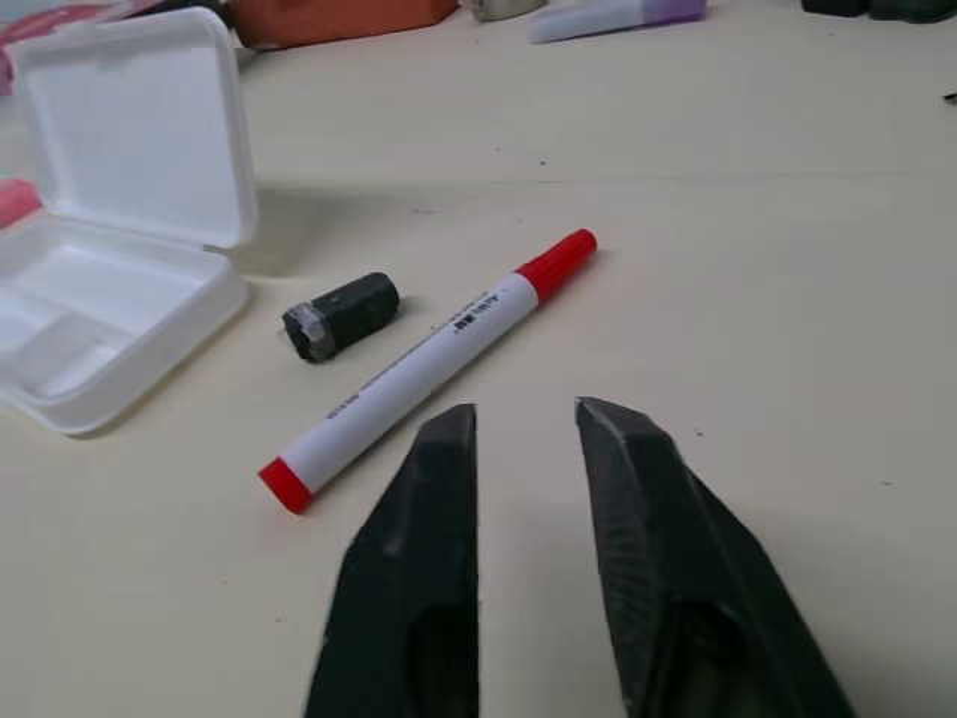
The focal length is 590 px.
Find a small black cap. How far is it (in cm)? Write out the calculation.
Pixel: (338, 317)
Edges: (291, 343), (397, 290)
Span in the image = √((397 - 291)² + (343 - 290)²) = 119 px
True span ≈ 4.1 cm
Depth = focal length · true span / span in the image = 590 · 4.1 / 119 = 20.3 cm
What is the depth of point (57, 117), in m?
0.30
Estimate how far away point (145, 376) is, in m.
0.22
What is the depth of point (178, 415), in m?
0.21
